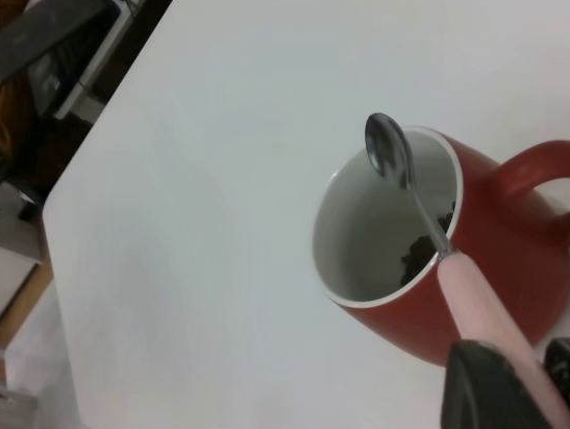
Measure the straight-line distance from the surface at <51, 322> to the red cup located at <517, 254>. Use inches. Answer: Approximately 45.5 in.
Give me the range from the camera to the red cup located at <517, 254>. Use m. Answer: The camera is 0.248 m from the red cup located at <517, 254>.
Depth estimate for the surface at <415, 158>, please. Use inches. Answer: That's 10.2 in.
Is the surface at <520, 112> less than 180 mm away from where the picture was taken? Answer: nope
